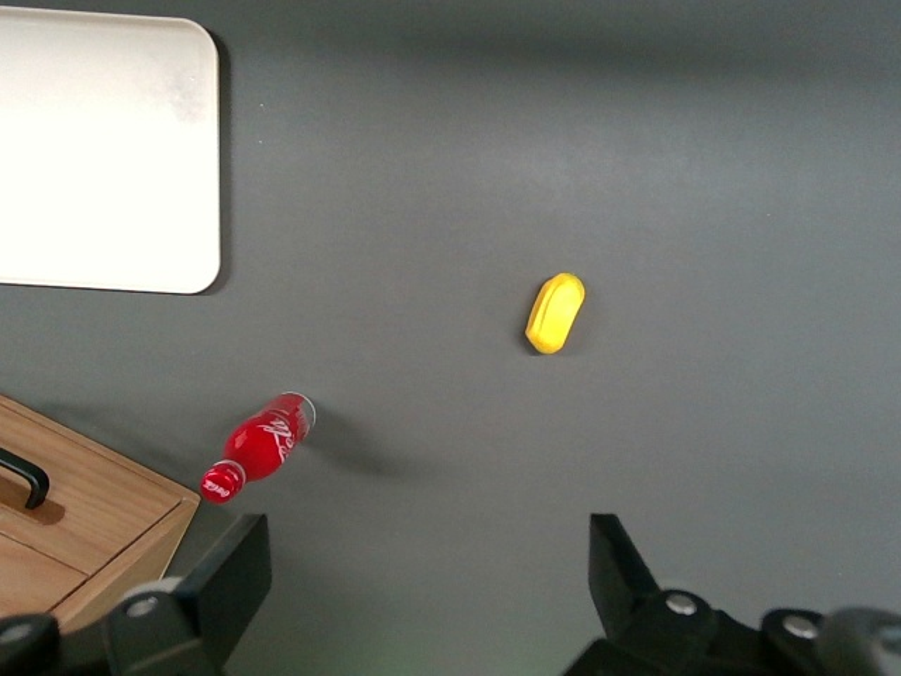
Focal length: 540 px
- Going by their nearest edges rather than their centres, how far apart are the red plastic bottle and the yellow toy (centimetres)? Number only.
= 24
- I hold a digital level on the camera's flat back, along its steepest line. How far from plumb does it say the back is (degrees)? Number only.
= 81
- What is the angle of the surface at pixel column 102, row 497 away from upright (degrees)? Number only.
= 7
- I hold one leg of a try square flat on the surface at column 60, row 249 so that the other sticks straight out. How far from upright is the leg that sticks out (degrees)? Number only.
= 0
